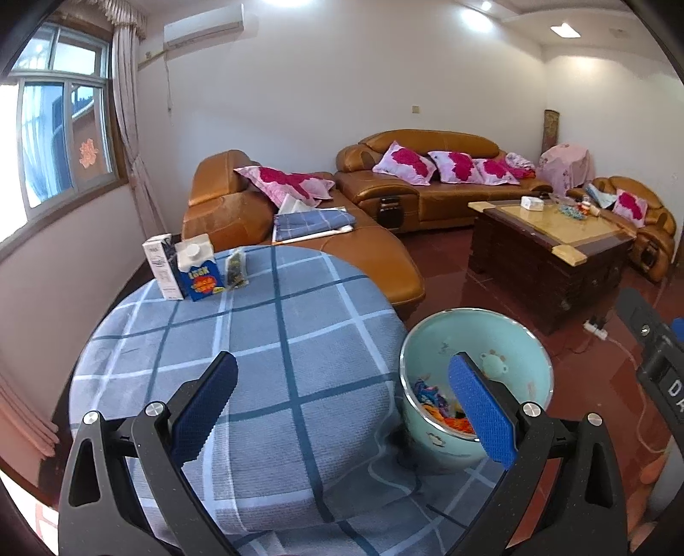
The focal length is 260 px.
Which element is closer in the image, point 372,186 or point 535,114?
point 372,186

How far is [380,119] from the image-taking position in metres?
2.379

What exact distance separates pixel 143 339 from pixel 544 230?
1575 millimetres

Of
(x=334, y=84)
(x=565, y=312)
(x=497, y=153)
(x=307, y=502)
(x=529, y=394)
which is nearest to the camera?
(x=307, y=502)

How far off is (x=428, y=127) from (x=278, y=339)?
302.2 cm

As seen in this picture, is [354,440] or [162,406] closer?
[162,406]

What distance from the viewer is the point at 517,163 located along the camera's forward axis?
219.6cm

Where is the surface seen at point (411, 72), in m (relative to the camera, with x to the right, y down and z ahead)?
(0.752, -2.289, 2.150)

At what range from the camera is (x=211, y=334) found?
0.370 m

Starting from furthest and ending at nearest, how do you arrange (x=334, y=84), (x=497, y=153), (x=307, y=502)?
(x=497, y=153) → (x=334, y=84) → (x=307, y=502)

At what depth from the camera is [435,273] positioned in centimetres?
160.7

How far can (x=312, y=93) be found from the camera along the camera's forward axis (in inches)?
82.57

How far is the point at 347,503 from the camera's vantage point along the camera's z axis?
0.618ft

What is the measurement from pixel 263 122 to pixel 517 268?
7.950 feet

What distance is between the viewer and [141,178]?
1787 mm

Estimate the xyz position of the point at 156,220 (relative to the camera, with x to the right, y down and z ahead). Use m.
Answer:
(-1.812, -0.594, 2.056)

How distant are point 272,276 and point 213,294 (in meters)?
0.122

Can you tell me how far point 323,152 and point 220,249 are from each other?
1753 mm

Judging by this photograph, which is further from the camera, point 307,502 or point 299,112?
point 299,112

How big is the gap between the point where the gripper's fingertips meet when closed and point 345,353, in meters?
0.192

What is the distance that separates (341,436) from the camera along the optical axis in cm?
21.9

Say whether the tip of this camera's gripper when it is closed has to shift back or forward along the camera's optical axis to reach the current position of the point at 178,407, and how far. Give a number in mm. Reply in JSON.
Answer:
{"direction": "back", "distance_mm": 66}

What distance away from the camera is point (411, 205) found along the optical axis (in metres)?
1.887

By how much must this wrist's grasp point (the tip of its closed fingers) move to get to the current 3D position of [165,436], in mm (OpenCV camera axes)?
(-52, 11, -76)

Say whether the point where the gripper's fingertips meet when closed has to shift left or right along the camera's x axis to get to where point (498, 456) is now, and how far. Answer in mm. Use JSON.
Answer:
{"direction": "right", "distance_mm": 49}

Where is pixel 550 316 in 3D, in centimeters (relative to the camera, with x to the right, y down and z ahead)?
(101.7, 17.2, 98.8)

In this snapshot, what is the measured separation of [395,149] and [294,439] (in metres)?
2.413
